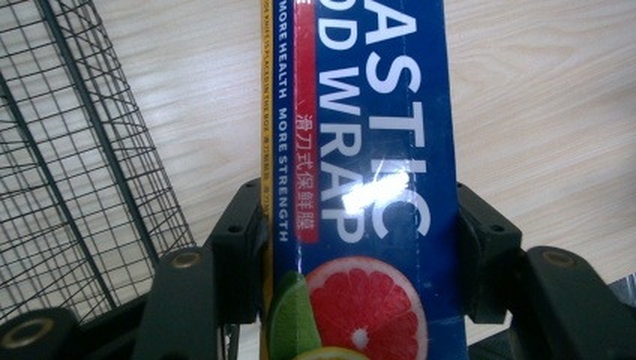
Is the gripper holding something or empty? Holding something.
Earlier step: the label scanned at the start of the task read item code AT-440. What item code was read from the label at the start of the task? The item code was AT-440.
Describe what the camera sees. Two black gripper fingers hold a blue box of plastic food wrap printed with a cut citrus fruit and a green leaf. Behind it is a light wood-grain surface, with a dark wire mesh basket or rack on the left.
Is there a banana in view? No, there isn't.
From the camera, how far is the surface at 434,116? 85 millimeters
